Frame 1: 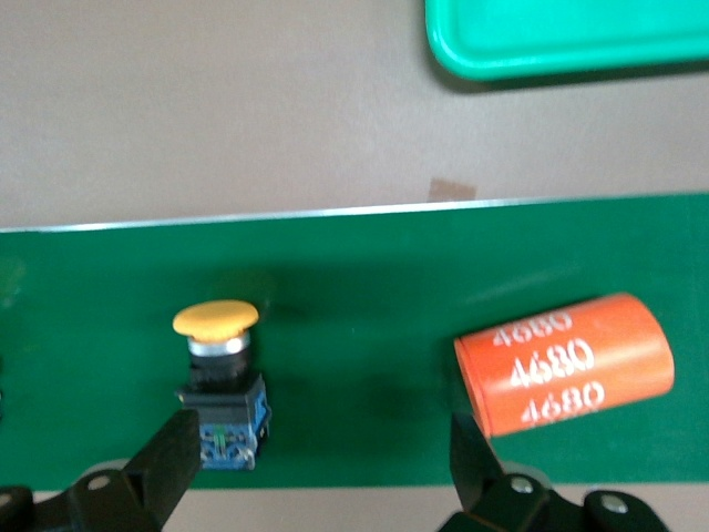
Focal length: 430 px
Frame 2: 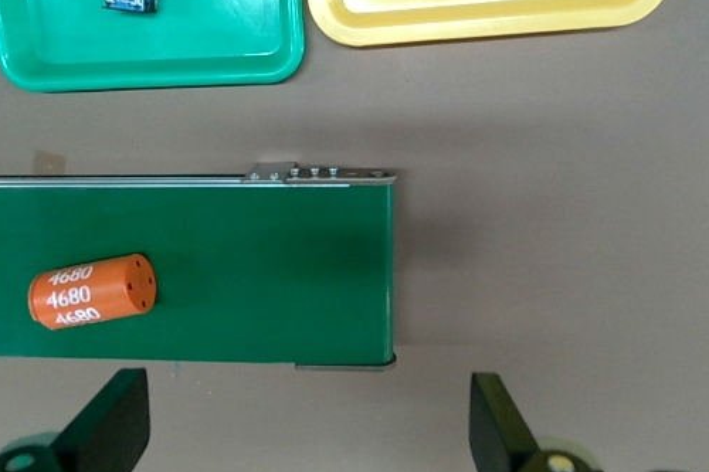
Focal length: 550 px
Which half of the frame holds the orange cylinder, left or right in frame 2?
Left.
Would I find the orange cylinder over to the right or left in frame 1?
Right.
